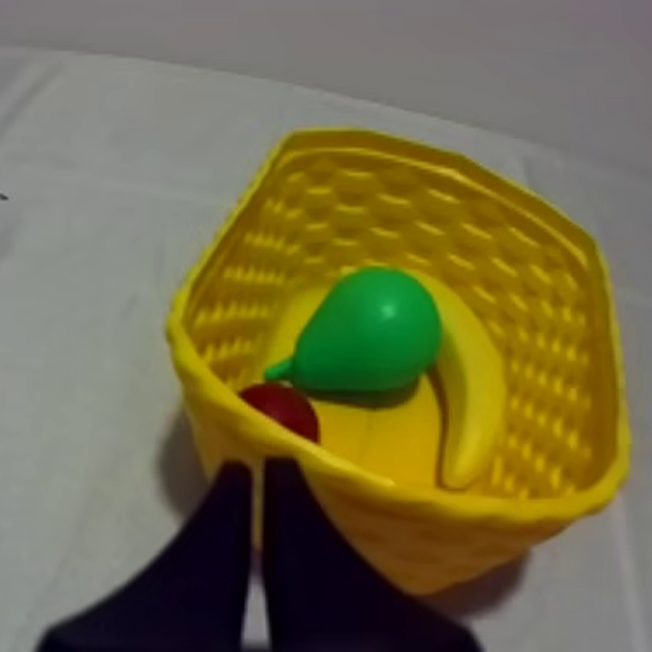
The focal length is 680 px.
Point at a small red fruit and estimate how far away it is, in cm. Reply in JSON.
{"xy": [286, 397], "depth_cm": 29.5}
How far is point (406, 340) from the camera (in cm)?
32.9
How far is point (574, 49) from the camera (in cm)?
57.9
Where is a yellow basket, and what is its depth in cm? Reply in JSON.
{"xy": [365, 200], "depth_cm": 37.4}
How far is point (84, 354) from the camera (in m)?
0.346
